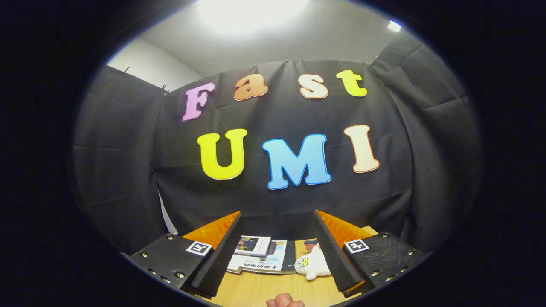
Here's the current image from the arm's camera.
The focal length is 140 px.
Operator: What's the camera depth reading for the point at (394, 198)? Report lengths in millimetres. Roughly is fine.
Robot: 571 millimeters
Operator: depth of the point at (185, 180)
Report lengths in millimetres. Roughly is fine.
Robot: 785 millimeters
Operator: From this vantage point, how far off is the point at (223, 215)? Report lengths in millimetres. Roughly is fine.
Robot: 741 millimeters
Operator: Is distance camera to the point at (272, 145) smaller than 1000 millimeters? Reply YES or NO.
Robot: YES
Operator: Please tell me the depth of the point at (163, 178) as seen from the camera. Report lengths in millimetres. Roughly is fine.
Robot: 799 millimeters
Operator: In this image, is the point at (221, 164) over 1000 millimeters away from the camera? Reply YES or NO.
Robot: NO
